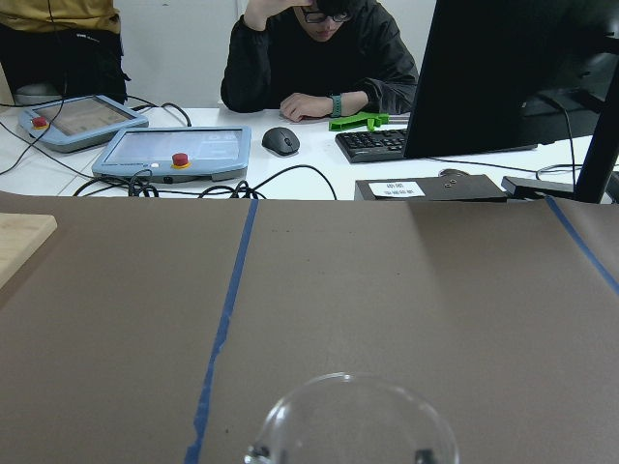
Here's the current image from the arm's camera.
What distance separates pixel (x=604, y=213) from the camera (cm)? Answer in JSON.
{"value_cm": 59.2}
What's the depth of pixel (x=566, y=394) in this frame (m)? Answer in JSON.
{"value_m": 0.357}
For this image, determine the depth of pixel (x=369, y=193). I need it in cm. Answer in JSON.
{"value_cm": 70.1}
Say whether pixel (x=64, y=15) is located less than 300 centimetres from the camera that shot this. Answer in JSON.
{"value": true}
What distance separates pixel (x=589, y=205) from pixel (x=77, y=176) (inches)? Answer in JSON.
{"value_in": 35.0}
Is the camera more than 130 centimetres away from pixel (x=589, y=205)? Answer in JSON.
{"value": false}
